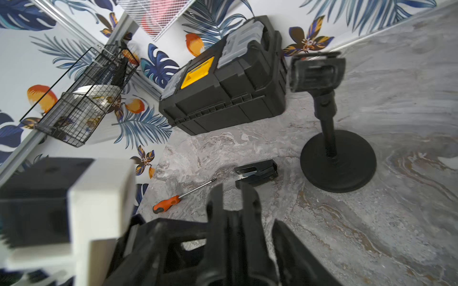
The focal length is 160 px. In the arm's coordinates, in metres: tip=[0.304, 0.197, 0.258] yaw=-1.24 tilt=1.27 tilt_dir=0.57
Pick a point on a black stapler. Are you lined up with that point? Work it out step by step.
Black stapler: at (256, 173)
Where the gripper would land if it went straight down: (321, 269)
Gap right in the image ~ -0.068 m
Gap up in the image ~ 0.165 m
Image right, in the arm's axes = (cos(yaw), sin(yaw)) = (cos(-1.24), sin(-1.24)) = (0.325, -0.946)
Image up, in the arm's axes = (-sin(yaw), cos(yaw)) = (0.946, 0.325)
Move = gap right * image right + gap up * image up = -0.068 * (0.325, -0.946) + 0.165 * (0.946, 0.325) = (0.134, 0.118) m
Target = tip + move = (0.304, 0.197) + (0.134, 0.118) = (0.438, 0.315) m
Distance to move = sqrt(0.134**2 + 0.118**2) = 0.179 m
Lined up (within 0.02 m)? 0.179 >= 0.02, so no
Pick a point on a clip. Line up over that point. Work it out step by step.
Clip: at (327, 74)
Where the gripper would land if it went straight down: (321, 269)
Gap right in the image ~ 0.100 m
Gap up in the image ~ 0.132 m
Image right, in the arm's axes = (cos(yaw), sin(yaw)) = (cos(-1.24), sin(-1.24)) = (0.325, -0.946)
Image up, in the arm's axes = (-sin(yaw), cos(yaw)) = (0.946, 0.325)
Move = gap right * image right + gap up * image up = 0.100 * (0.325, -0.946) + 0.132 * (0.946, 0.325) = (0.157, -0.052) m
Target = tip + move = (0.304, 0.197) + (0.157, -0.052) = (0.461, 0.145) m
Distance to move = sqrt(0.157**2 + (-0.052)**2) = 0.165 m
Lined up already (within 0.02 m)? 0.165 >= 0.02, so no
